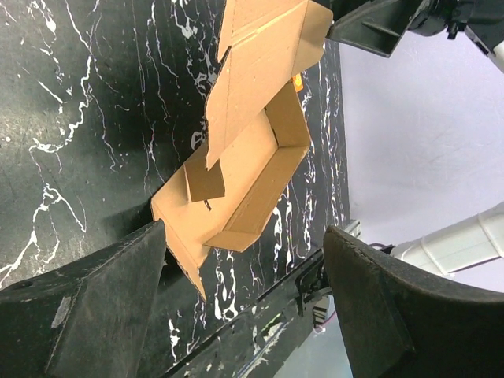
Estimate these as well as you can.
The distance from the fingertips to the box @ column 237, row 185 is 22 centimeters.
